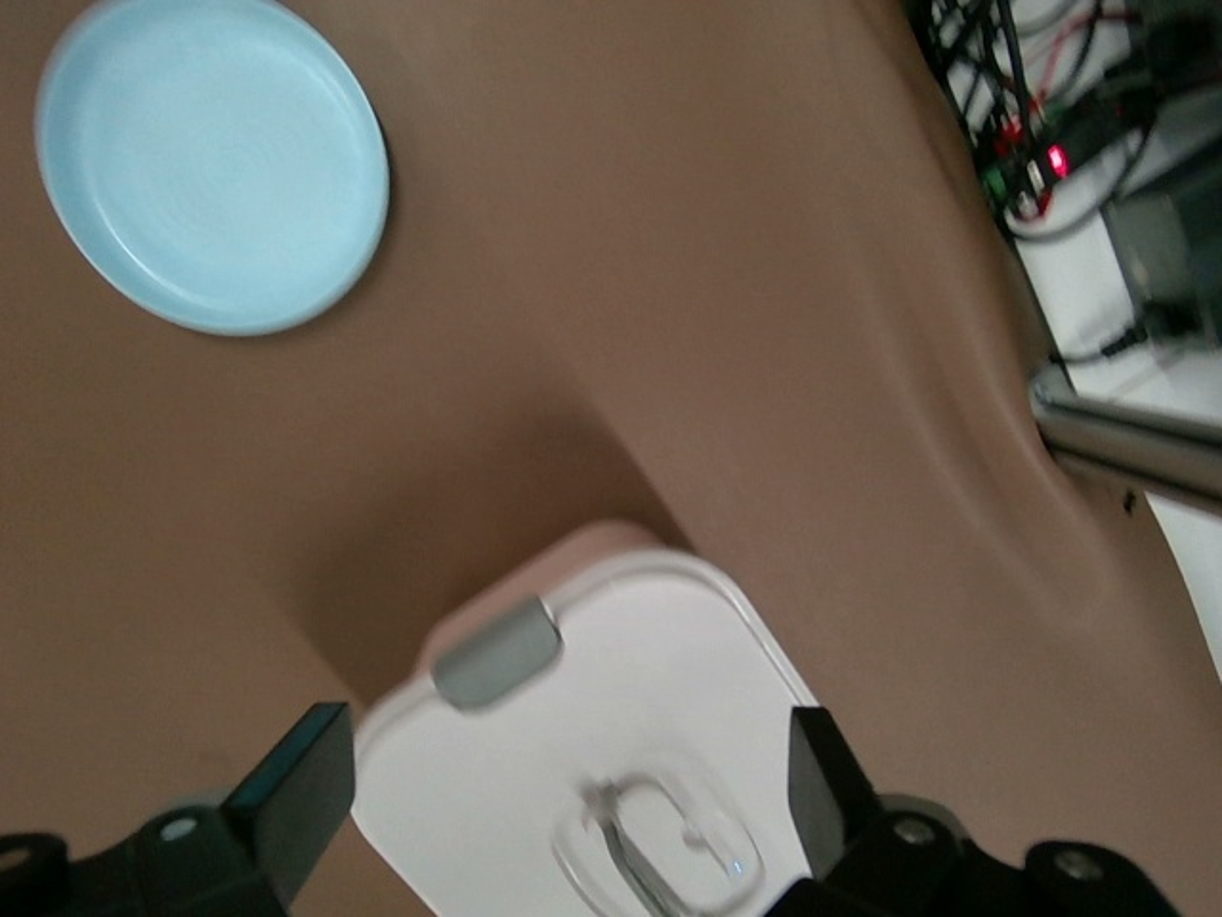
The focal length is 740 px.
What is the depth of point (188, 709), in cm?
50.9
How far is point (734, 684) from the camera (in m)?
0.39
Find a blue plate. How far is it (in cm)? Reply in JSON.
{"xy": [210, 161], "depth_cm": 42.6}
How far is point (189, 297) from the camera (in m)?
0.44
